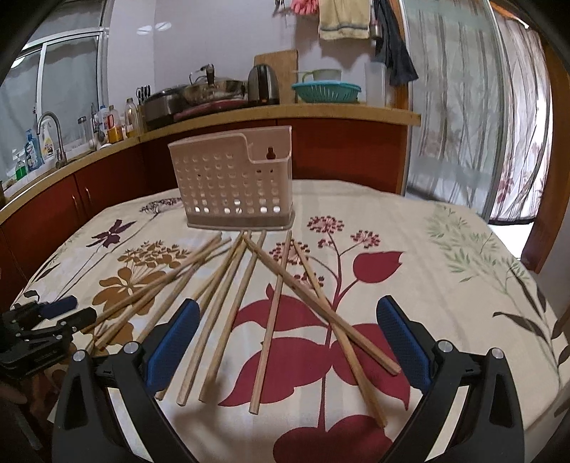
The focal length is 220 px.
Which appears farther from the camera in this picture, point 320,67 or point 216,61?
point 216,61

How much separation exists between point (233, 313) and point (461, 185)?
148.5 centimetres

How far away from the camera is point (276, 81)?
79.4 centimetres

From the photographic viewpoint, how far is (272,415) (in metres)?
0.119

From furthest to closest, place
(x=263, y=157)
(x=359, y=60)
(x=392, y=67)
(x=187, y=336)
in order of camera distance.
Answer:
(x=359, y=60), (x=392, y=67), (x=263, y=157), (x=187, y=336)

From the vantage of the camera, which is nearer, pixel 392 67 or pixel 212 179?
pixel 212 179

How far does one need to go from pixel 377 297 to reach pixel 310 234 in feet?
0.463

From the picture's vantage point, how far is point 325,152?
0.588 metres

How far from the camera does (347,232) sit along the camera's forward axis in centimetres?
31.3

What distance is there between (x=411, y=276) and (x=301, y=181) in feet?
1.310

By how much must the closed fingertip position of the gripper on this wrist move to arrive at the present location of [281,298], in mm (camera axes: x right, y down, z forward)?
(-7, 23, 88)

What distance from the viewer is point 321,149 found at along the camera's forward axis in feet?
1.917

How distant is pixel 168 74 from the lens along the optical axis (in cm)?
110.2

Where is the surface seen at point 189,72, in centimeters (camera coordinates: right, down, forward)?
(-67.2, -115.3, 106.2)

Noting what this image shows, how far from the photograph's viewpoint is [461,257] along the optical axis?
0.243 metres

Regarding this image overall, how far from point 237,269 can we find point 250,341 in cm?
10.3

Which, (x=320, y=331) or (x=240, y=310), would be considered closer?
(x=320, y=331)

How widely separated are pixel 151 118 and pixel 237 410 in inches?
51.00

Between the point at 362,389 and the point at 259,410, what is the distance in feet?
0.254

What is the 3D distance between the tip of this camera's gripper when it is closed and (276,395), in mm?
79

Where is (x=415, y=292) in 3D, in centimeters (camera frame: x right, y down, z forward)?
(14.0, 5.8, 20.4)

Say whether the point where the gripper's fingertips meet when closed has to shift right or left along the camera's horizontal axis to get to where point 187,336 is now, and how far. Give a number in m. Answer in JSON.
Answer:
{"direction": "left", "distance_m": 0.051}

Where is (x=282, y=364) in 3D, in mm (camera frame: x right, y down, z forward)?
(-4, 99, 155)

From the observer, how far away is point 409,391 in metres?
0.119

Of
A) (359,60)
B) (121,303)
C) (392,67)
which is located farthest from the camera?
(359,60)

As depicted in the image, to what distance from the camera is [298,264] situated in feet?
0.853

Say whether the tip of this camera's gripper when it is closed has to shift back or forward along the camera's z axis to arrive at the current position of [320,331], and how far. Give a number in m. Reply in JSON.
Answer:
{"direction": "forward", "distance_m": 0.051}
